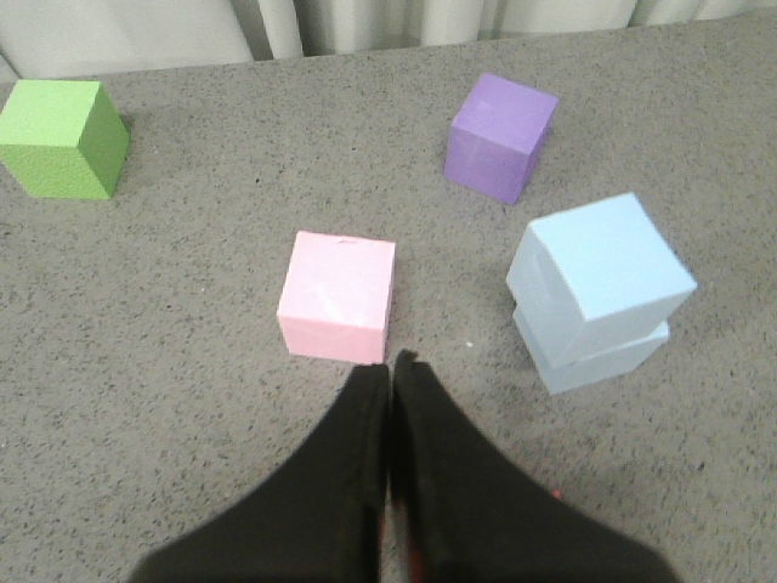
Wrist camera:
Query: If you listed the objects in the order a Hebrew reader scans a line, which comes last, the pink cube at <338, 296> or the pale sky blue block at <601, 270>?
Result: the pink cube
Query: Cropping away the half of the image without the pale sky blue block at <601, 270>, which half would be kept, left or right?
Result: right
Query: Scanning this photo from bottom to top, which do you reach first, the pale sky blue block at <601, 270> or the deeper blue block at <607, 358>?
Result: the deeper blue block
